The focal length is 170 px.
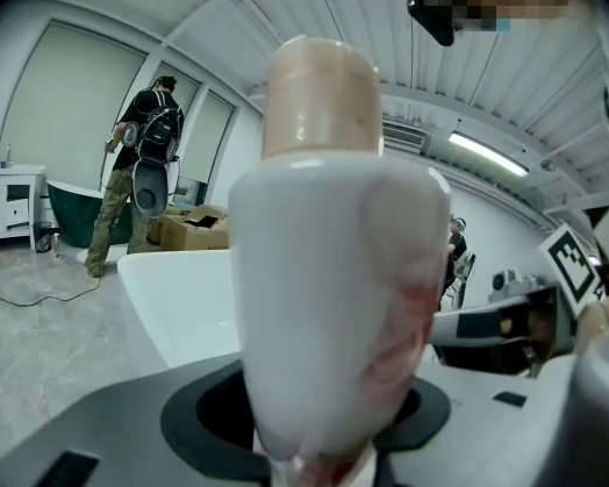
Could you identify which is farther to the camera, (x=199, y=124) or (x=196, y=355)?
(x=199, y=124)

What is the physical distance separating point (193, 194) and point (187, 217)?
1.42 metres

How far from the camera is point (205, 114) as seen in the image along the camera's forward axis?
258.8cm

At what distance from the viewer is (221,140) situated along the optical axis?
310.8 cm

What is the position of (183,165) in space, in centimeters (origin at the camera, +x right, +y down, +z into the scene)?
(-210.0, -140.1, 263.4)

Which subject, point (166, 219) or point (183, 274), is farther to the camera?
point (166, 219)

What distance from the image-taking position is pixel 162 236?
178.7 cm

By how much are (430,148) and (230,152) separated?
12.637ft

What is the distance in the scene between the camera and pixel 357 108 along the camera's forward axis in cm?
6.6

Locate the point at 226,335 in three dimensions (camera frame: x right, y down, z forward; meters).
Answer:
(-0.198, 0.225, 0.380)

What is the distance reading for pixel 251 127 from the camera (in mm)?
3403

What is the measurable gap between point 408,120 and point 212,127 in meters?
3.38

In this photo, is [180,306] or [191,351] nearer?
[191,351]

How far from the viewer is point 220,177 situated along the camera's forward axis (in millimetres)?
3222

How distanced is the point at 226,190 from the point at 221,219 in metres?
1.77

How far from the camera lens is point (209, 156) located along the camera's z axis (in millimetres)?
3038

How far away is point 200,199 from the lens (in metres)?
3.27

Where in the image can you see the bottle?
(326, 303)
